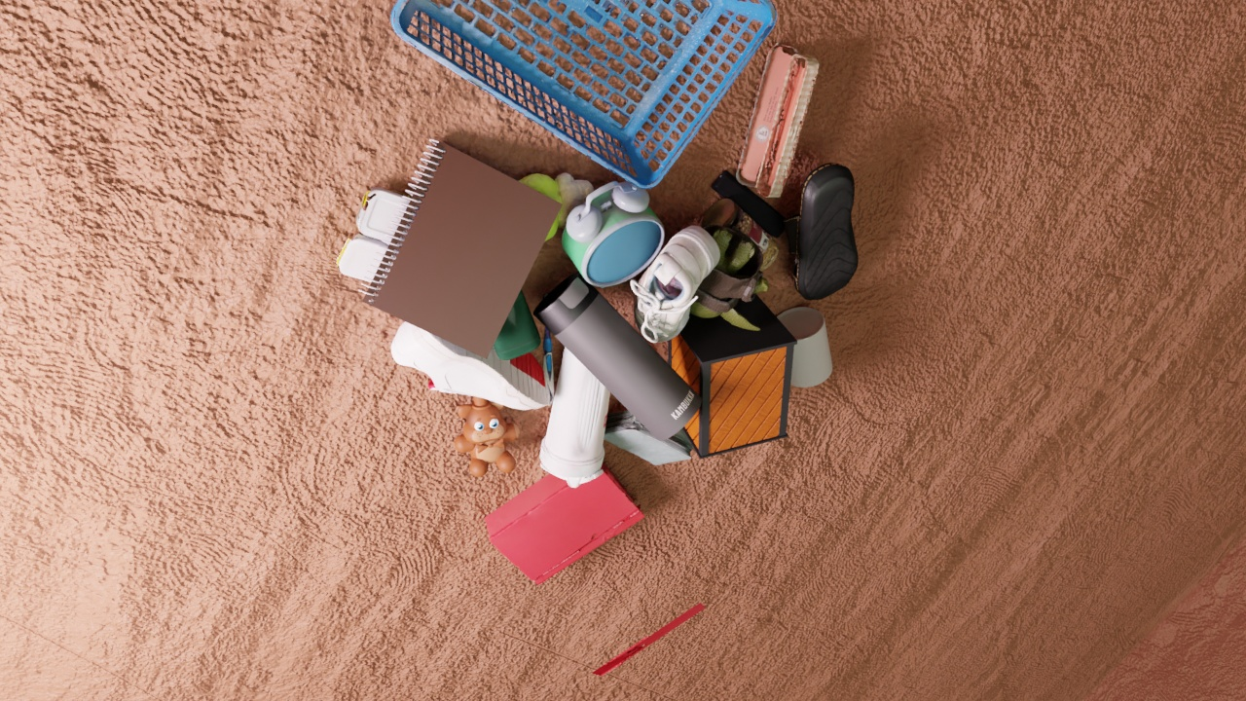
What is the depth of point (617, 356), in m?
1.14
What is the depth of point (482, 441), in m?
1.24
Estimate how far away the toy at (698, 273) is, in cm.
119.1
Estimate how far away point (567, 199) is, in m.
1.09
